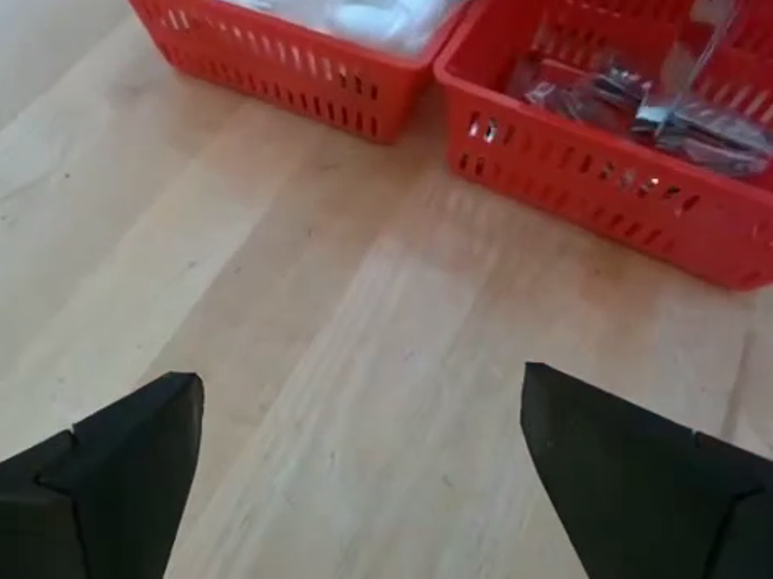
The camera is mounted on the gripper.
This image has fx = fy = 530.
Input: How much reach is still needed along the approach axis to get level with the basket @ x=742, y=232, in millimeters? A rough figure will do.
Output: 78 mm
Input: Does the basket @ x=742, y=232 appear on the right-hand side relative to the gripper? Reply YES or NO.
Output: YES
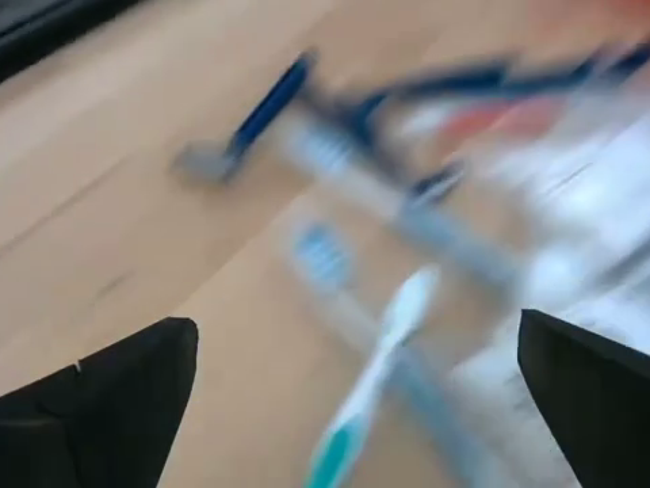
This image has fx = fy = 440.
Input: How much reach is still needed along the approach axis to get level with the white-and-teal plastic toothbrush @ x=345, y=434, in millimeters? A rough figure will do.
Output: 46 mm
